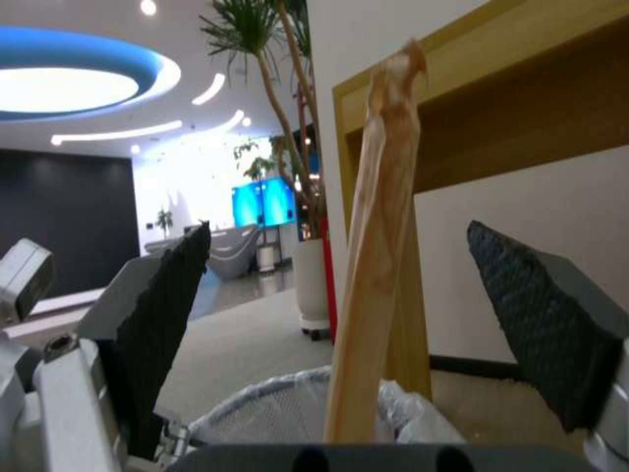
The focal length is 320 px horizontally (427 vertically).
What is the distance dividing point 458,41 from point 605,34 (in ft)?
0.718

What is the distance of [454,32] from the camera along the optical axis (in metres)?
0.622

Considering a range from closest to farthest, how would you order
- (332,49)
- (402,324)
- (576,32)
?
1. (576,32)
2. (402,324)
3. (332,49)

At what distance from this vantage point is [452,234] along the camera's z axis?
4.056ft

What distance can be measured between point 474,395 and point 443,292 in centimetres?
31.1

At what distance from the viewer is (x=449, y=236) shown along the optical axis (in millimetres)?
1243

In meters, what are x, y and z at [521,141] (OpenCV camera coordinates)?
(0.547, -0.188, 0.839)

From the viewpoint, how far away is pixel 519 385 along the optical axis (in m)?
1.075

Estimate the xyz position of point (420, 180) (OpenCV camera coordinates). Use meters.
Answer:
(0.347, -0.137, 1.049)

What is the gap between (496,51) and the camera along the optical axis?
57.9 centimetres

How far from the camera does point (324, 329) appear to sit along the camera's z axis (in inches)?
80.42

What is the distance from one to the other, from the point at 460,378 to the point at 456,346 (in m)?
0.094

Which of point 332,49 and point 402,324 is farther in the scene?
point 332,49

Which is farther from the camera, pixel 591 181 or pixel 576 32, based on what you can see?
pixel 591 181

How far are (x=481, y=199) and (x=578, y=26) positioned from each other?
0.702 metres

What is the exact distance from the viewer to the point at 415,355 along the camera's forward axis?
3.273 feet

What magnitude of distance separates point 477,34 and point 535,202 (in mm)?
654

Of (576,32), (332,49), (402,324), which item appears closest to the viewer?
(576,32)

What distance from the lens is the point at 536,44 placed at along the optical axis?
537 mm

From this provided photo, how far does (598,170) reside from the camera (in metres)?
0.941

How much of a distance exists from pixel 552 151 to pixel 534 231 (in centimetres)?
30.7

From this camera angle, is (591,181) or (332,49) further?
(332,49)

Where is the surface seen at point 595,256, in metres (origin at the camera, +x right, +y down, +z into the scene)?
(0.845, 0.046, 0.955)
